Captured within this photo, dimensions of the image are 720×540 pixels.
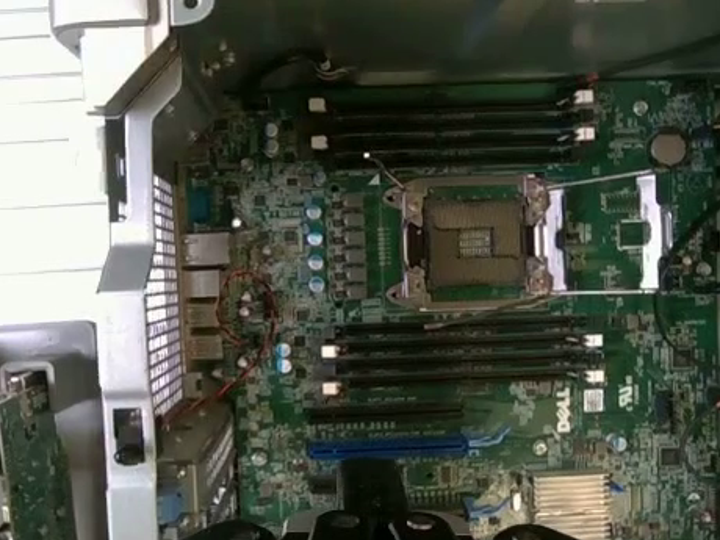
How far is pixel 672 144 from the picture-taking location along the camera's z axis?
37.1cm

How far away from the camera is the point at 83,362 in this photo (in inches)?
14.23

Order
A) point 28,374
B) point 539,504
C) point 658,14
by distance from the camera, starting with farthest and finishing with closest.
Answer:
point 539,504
point 28,374
point 658,14

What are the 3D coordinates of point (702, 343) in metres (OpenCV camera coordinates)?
(0.203, 0.044, 0.376)

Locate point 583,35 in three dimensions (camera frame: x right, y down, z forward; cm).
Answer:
(10.6, -11.2, 30.6)

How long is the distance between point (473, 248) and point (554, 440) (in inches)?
4.91

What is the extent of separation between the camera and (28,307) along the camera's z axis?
1.192 ft

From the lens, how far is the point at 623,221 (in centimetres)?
37.4

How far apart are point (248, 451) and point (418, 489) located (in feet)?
0.34

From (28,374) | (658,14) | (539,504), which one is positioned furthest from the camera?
(539,504)

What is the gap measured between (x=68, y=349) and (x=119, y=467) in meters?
0.19

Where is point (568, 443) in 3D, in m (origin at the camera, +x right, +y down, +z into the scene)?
(0.124, 0.104, 0.369)

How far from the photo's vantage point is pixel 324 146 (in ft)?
1.13

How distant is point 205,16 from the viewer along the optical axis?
0.21 meters

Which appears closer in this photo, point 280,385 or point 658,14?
point 658,14

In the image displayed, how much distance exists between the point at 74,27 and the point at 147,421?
135 millimetres

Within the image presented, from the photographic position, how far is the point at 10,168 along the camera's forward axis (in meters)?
0.36

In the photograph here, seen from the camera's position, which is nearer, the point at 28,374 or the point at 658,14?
the point at 658,14

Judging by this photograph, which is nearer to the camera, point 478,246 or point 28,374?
point 28,374

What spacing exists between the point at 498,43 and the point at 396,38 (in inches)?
2.00

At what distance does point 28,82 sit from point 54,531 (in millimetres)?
264

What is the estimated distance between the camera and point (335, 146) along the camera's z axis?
1.172 ft

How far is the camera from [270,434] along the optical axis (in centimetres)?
35.7
